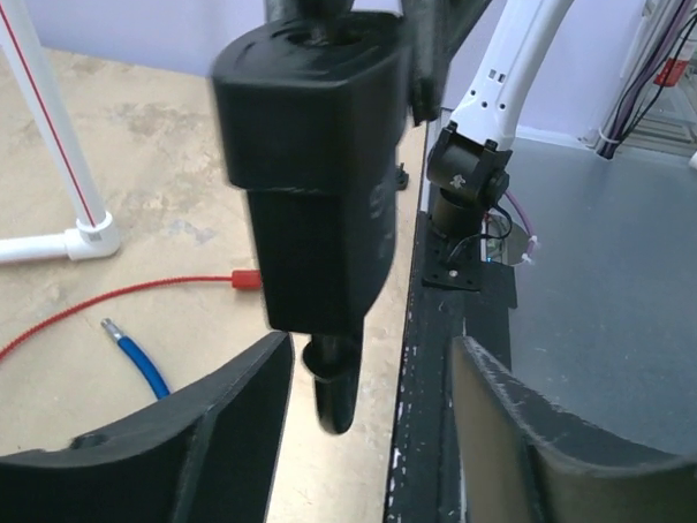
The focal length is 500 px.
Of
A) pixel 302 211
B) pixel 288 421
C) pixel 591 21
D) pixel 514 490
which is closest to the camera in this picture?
pixel 514 490

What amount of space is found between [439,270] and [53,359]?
399mm

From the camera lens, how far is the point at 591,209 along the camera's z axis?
0.69 m

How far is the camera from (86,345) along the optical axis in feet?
1.62

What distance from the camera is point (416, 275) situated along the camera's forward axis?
1.899 feet

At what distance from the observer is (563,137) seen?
0.81 meters

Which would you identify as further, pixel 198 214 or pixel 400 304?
pixel 198 214

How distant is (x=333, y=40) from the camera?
0.08 metres

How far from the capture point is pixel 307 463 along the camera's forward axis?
429mm

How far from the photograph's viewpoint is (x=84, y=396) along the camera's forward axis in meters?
0.46

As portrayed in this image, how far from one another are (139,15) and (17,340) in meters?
0.57

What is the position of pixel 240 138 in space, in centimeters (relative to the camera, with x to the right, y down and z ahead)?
(-1.5, -1.7, 7.0)

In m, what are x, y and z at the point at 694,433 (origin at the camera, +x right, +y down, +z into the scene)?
(0.345, 0.173, 0.459)

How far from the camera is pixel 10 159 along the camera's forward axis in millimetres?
664

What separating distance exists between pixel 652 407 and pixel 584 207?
0.32m

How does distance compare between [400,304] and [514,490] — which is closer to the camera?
[514,490]

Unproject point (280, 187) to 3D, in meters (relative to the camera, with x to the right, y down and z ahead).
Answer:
(-0.010, -0.011, 0.073)

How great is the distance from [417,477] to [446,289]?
218 millimetres

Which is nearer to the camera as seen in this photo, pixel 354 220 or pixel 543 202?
pixel 354 220

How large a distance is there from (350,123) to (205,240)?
55.4 centimetres

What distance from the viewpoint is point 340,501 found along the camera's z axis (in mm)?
409

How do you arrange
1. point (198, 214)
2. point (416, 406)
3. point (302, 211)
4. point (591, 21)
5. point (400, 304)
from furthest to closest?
point (591, 21) > point (198, 214) > point (400, 304) > point (416, 406) > point (302, 211)
